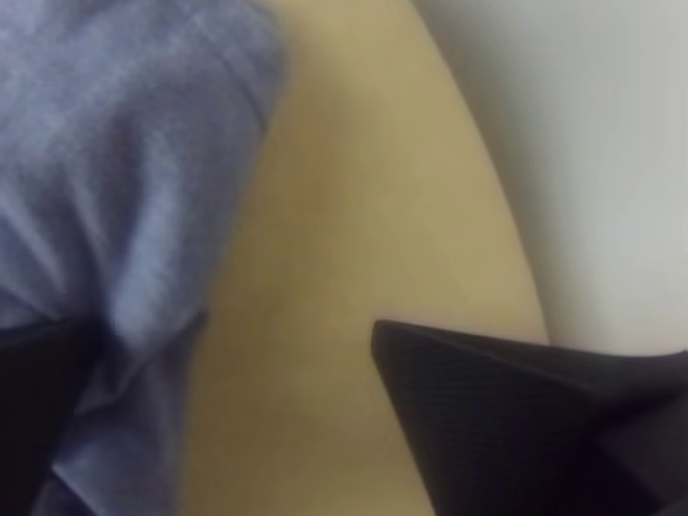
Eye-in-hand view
What distance separates the shirt @ column 7, row 128 from the camera?
77 mm.
Give me the range from the camera to pixel column 186, row 397.
118 mm.
how far is it the shirt @ column 7, row 128 to pixel column 18, row 459
74 mm.
Checking: how far is pixel column 241, row 351 from my camera right now?
129 mm.
